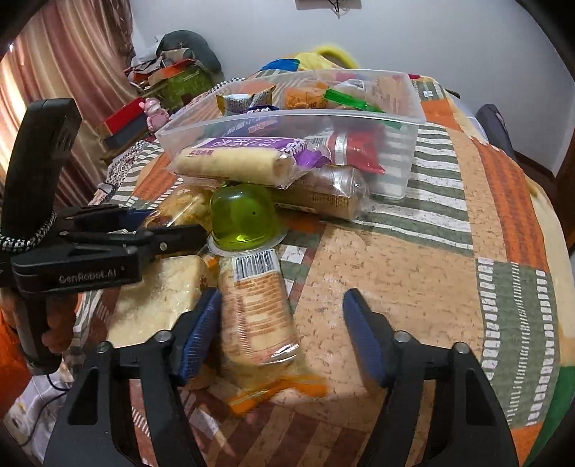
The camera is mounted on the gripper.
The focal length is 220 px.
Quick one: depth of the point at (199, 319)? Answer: Around 9 cm.
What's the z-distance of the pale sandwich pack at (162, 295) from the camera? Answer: The pale sandwich pack at (162, 295) sits about 11 cm away.
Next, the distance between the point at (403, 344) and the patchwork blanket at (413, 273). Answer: approx 7 cm
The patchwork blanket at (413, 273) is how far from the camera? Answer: The depth is 12 cm.
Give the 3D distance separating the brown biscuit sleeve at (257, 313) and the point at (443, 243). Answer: Close to 13 cm.
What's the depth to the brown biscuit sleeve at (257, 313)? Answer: Estimated at 10 cm.
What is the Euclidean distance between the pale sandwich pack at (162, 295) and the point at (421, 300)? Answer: I get 15 cm.
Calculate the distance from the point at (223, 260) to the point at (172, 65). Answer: Best guess: 178 cm.
